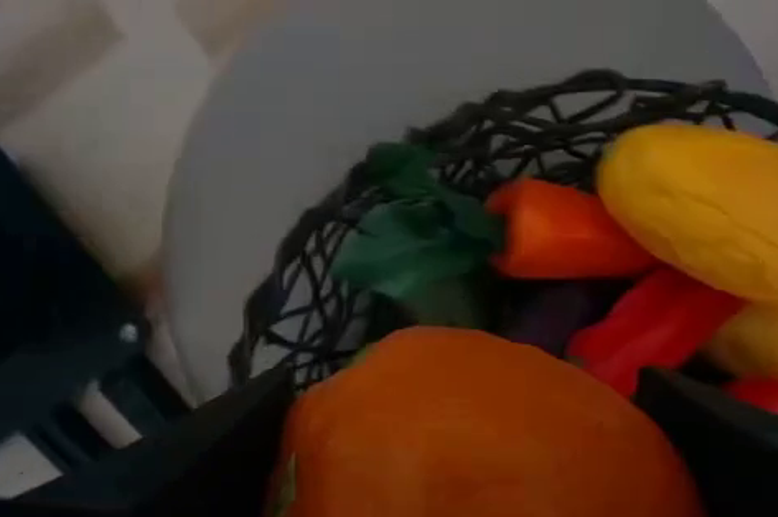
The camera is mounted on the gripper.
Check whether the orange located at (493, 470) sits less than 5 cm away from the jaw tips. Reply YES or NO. YES.
